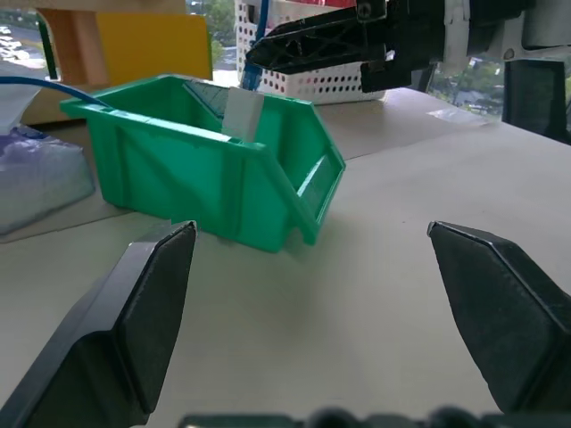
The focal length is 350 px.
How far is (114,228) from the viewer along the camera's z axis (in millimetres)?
251

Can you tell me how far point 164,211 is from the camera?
25.5 centimetres

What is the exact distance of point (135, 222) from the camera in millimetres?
259

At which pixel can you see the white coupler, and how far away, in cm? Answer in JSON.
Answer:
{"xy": [241, 111], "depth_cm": 21.8}

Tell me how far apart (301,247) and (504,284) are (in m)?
0.190

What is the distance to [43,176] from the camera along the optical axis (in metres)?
0.232

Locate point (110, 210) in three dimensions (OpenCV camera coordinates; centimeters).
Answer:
(-13.4, -0.3, 26.8)

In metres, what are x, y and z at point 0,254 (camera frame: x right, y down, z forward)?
(-0.180, 0.025, 0.219)

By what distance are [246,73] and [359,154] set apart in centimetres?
22.1

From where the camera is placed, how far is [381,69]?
0.197 meters

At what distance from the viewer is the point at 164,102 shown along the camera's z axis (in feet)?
1.005

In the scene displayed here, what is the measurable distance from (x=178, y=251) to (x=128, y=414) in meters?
0.036

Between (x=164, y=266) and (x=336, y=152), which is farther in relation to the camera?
(x=336, y=152)

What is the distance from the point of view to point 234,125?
0.223 meters

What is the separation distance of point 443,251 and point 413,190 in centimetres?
27.0

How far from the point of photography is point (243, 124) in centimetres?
22.0

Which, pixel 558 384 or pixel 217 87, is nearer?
pixel 558 384

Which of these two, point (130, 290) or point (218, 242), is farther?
point (218, 242)
